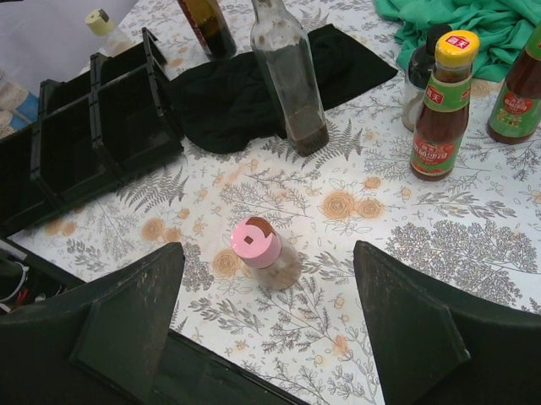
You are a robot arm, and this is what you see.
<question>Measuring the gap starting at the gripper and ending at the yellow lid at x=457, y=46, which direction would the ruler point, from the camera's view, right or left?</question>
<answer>Right.</answer>
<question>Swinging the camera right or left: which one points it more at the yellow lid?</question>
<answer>Right.</answer>
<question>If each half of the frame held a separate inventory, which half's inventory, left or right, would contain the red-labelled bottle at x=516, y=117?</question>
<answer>Right.</answer>
